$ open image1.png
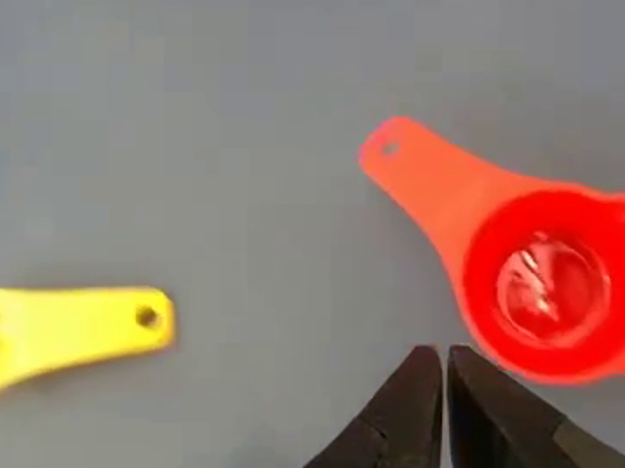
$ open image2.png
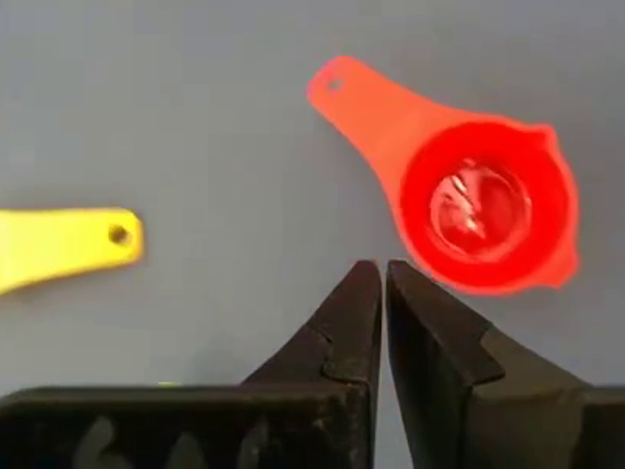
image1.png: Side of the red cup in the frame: right.
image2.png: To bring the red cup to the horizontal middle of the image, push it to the left.
